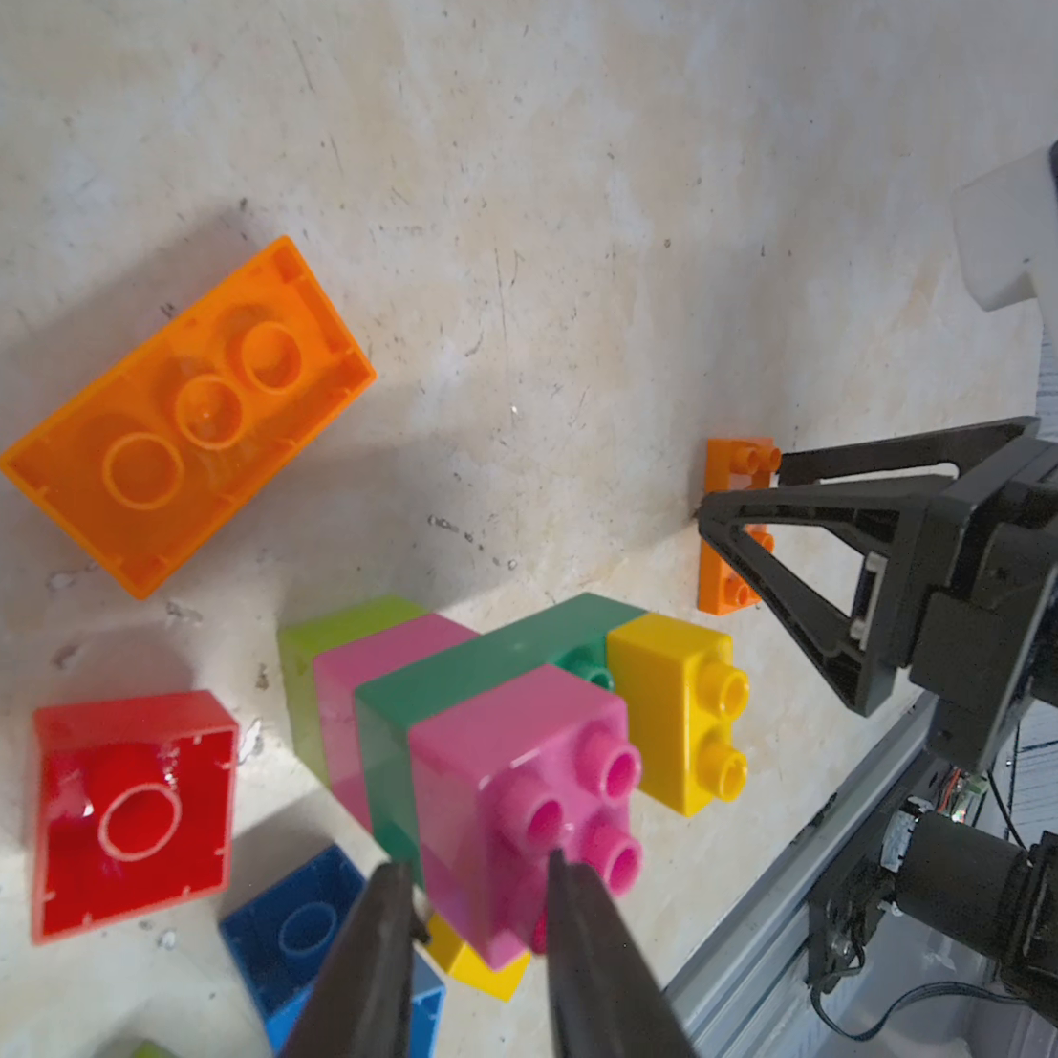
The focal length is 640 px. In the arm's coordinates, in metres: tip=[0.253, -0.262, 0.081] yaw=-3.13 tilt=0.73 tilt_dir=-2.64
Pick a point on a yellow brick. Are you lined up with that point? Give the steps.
Yellow brick: pixel (680, 681)
Going straight down, the gripper lands at: (463, 882)
Error right in the image ≈ 0.045 m
Error up in the image ≈ 0.019 m
Image right, in the arm's axes = (cos(yaw), sin(yaw)) = (cos(-3.13), sin(-3.13)) = (-1.000, -0.012)
Image up, in the arm's axes = (-sin(yaw), cos(yaw)) = (0.012, -1.000)
Move = error right · image right + error up · image up = 0.045 · (-1.000, -0.012) + 0.019 · (0.012, -1.000) = (-0.045, -0.020) m
New position = tip + move = (0.253, -0.262) + (-0.045, -0.020) = (0.208, -0.282) m
Distance to move = √((-0.045)² + (-0.020)²) = 0.049 m
Lined up (within 0.02 m)? 0.049 ≥ 0.02, so no
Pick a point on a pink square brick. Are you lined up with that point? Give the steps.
Pink square brick: pixel (527, 765)
Going straight down, the gripper lands at: (463, 882)
Error right in the image ≈ 0.006 m
Error up in the image ≈ 0.019 m
Image right, in the arm's axes = (cos(yaw), sin(yaw)) = (cos(-3.13), sin(-3.13)) = (-1.000, -0.012)
Image up, in the arm's axes = (-sin(yaw), cos(yaw)) = (0.012, -1.000)
Move = error right · image right + error up · image up = 0.006 · (-1.000, -0.012) + 0.019 · (0.012, -1.000) = (-0.006, -0.019) m
New position = tip + move = (0.253, -0.262) + (-0.006, -0.019) = (0.247, -0.281) m
Distance to move = √((-0.006)² + (-0.019)²) = 0.01992 m
Lined up (within 0.02 m)? 0.01992 < 0.02, so yes
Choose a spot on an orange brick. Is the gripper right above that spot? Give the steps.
Orange brick: pixel (169, 442)
Going straight down, the gripper lands at: (463, 882)
Error right in the image ≈ -0.023 m
Error up in the image ≈ 0.060 m
Image right, in the arm's axes = (cos(yaw), sin(yaw)) = (cos(-3.13), sin(-3.13)) = (-1.000, -0.012)
Image up, in the arm's axes = (-sin(yaw), cos(yaw)) = (0.012, -1.000)
Move = error right · image right + error up · image up = -0.023 · (-1.000, -0.012) + 0.060 · (0.012, -1.000) = (0.024, -0.060) m
New position = tip + move = (0.253, -0.262) + (0.024, -0.060) = (0.277, -0.322) m
Distance to move = √(0.024² + (-0.060)²) = 0.065 m
Lined up (within 0.02 m)? 0.065 ≥ 0.02, so no
